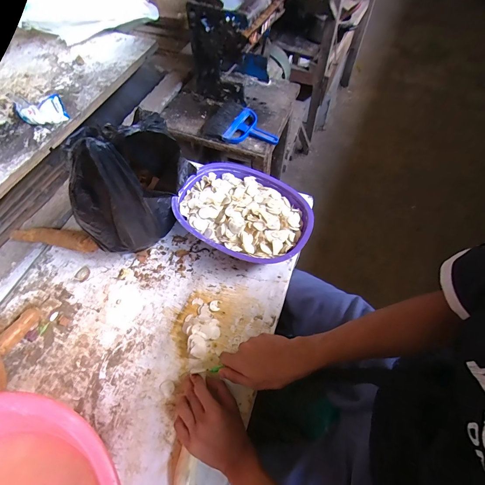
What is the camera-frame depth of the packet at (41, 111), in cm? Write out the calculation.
Edge pixels: (16, 113), (64, 107)
True size across the view ≈ 13.8 cm
Apparent size = √((64 - 16)² + (113 - 107)²) = 48 px
Focal length ≈ 270 px
Depth = focal length · true size / apparent size = 270 · 13.8 / 48 = 77.6 cm
